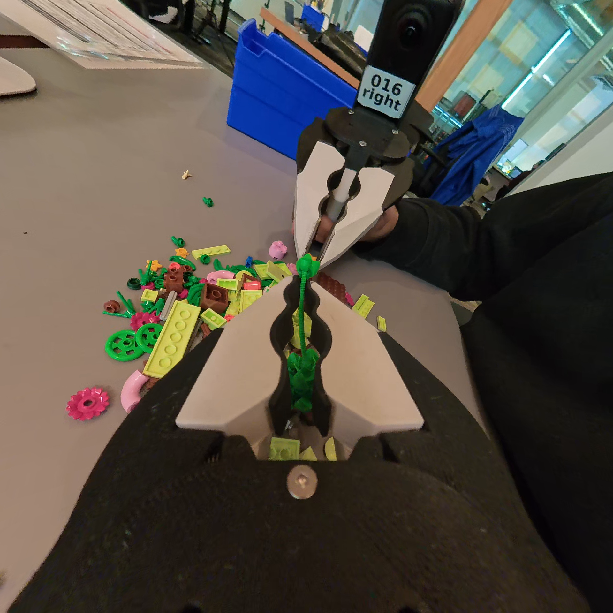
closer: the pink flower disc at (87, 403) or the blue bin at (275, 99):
the pink flower disc
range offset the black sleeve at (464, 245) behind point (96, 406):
25.2 cm
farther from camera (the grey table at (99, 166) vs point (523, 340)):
point (523, 340)
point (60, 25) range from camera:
32.2 cm
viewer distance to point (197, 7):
327.4 cm
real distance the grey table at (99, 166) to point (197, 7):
494.0 cm
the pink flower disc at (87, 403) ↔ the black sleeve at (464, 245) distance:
43.9 cm
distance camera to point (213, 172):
29.2 cm
